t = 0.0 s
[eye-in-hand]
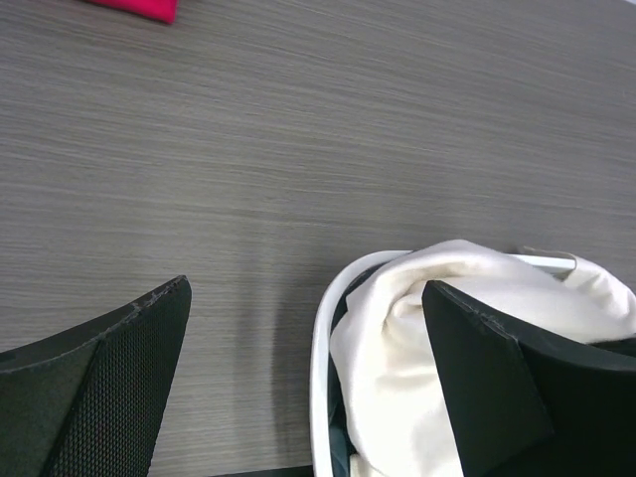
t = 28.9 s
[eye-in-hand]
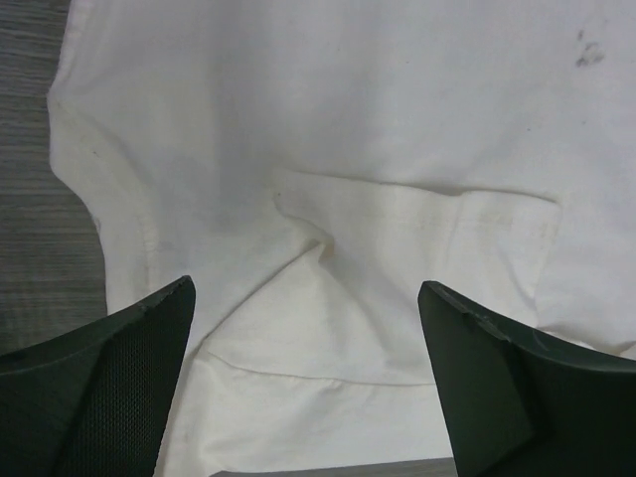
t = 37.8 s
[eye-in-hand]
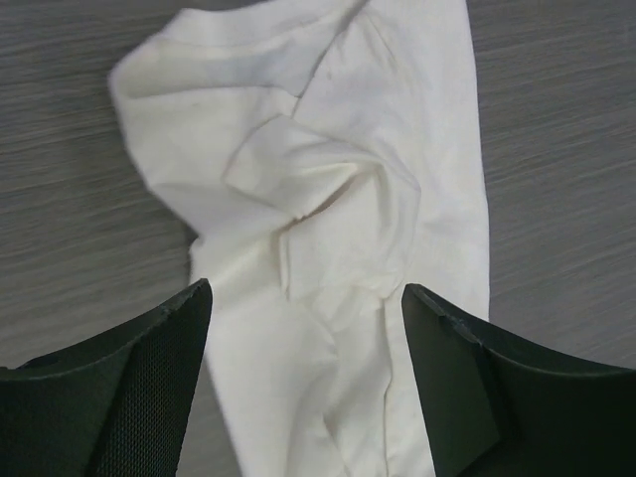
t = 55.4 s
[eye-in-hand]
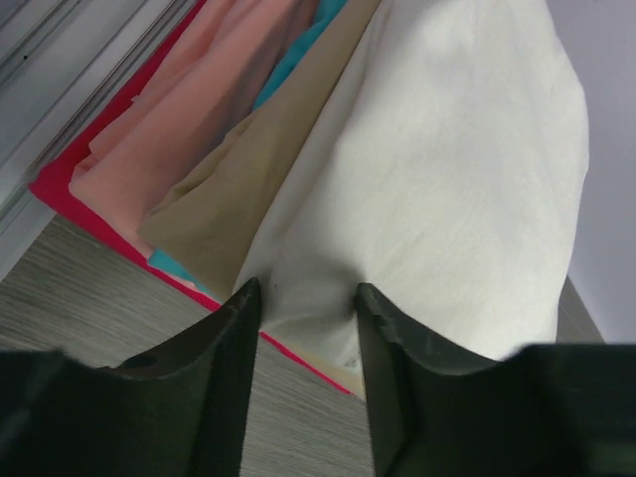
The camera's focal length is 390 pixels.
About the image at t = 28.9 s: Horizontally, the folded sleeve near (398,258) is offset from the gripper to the right.
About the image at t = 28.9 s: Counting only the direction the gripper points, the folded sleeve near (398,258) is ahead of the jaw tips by 5.5 cm.
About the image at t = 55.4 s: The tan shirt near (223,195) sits 4.8 cm from the gripper's fingertips.
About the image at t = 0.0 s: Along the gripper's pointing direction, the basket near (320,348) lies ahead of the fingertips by 3.9 cm.
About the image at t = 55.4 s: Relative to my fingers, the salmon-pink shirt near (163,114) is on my left.
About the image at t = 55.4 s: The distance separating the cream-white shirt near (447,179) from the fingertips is 7.1 cm.
